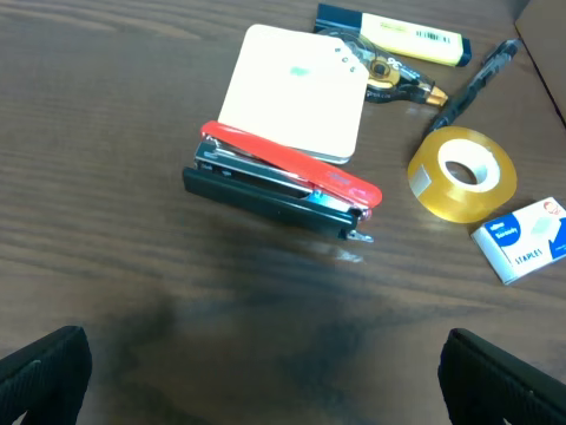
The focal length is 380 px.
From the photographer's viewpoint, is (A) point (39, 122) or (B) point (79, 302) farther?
(A) point (39, 122)

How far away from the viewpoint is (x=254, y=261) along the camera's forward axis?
194 millimetres

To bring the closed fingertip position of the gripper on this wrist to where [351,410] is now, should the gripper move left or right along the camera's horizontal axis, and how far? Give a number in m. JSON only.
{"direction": "right", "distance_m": 0.036}

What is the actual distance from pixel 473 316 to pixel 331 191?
0.094 m

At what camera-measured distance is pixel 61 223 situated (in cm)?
18.9

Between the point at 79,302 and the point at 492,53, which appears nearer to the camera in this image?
the point at 79,302

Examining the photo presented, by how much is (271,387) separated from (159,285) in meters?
0.070

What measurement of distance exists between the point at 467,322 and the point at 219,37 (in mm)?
239

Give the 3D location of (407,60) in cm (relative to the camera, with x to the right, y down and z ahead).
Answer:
(9.0, -11.0, 28.2)

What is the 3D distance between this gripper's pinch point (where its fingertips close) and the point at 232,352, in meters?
0.084

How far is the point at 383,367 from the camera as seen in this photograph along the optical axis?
6.99 inches

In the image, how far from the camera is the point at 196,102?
239 millimetres

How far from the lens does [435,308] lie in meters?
0.194

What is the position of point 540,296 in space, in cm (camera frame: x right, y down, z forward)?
(13.4, 4.4, 20.6)

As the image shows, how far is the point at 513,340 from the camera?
0.192m

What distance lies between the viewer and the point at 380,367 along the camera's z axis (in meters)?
0.177

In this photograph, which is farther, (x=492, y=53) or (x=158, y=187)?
(x=492, y=53)

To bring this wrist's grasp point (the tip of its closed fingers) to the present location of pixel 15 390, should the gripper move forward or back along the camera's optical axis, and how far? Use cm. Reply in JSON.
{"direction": "back", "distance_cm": 2.9}

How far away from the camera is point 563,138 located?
0.265 metres

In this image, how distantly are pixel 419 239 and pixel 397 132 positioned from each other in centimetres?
7.4

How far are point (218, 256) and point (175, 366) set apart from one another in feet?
0.180

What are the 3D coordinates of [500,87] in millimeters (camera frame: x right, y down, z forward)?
(156, -90, 282)

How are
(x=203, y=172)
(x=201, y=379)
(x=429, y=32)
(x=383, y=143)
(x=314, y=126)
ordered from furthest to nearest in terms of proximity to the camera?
(x=429, y=32)
(x=383, y=143)
(x=314, y=126)
(x=203, y=172)
(x=201, y=379)

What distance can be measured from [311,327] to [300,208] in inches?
2.28

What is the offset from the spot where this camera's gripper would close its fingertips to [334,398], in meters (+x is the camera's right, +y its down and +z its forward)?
(0.028, 0.047, 0.073)

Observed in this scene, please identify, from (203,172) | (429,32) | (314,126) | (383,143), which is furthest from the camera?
(429,32)

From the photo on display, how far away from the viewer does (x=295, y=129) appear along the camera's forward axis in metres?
0.218
